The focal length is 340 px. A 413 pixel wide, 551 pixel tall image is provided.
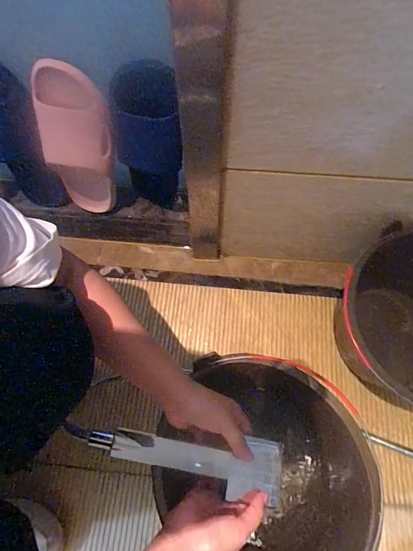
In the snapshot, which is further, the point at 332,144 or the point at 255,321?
the point at 255,321

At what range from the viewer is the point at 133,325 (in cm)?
42.7

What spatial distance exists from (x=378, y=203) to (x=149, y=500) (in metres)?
0.607

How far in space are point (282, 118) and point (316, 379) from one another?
32.5cm

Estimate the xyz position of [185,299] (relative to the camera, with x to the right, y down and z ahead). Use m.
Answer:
(-0.043, 0.049, 0.689)

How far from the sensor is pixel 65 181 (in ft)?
1.850

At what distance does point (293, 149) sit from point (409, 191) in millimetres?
194

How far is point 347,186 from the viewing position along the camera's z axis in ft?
1.639

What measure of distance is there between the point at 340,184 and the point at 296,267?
262 millimetres

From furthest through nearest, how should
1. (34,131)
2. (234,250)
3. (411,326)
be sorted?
(234,250), (411,326), (34,131)

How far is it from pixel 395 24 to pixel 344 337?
0.488 metres

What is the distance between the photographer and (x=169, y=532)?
37.9 cm

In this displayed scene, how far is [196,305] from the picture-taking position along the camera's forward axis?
684 millimetres

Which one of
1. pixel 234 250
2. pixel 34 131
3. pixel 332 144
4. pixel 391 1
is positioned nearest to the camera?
pixel 391 1

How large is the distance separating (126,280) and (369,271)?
1.547ft

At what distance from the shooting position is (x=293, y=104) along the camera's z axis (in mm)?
379

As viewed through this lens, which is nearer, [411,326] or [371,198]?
[371,198]

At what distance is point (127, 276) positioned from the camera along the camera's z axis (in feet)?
2.368

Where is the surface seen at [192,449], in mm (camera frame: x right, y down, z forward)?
(-17, 216, 423)

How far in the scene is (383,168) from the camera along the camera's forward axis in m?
0.457

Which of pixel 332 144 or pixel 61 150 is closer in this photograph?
pixel 332 144

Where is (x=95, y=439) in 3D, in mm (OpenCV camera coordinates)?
(-135, 200, 417)

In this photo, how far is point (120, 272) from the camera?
728mm
